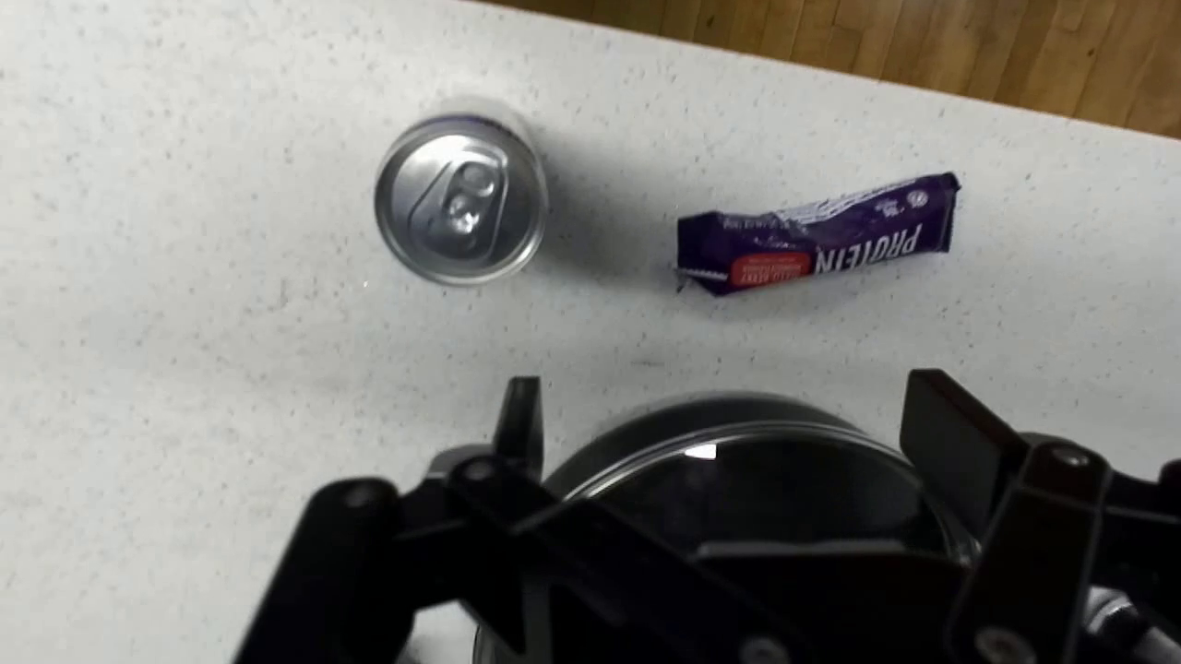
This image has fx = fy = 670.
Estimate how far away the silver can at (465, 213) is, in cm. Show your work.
True span ≈ 5.5 cm
Edge pixels: (430, 115), (490, 280)
Apparent span = √((490 − 430)² + (280 − 115)²) = 176 px
Depth = focal length × true span ÷ apparent span = 670 × 5.5 ÷ 176 = 20.9 cm
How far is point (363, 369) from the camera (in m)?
0.34
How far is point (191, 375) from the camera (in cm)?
32.7
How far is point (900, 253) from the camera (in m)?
0.33
